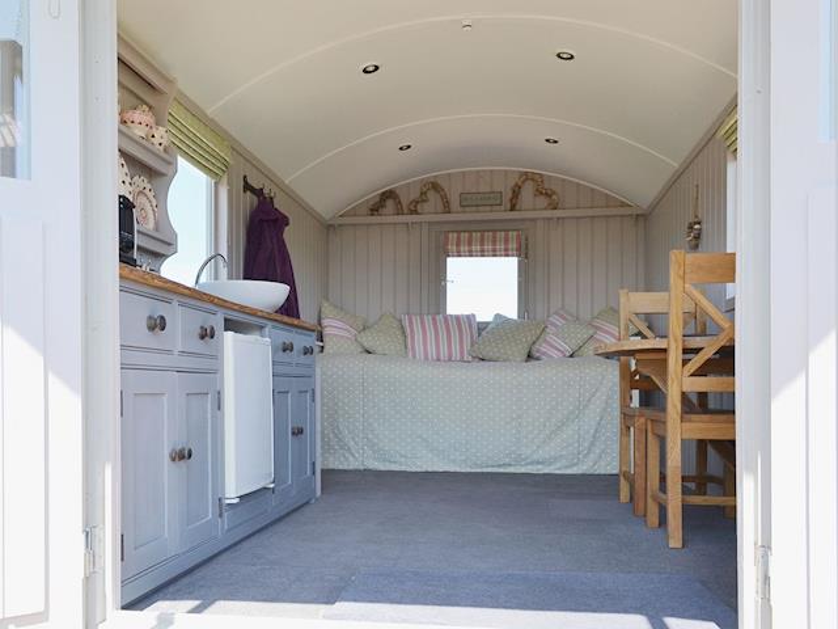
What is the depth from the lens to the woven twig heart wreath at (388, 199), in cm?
632.0
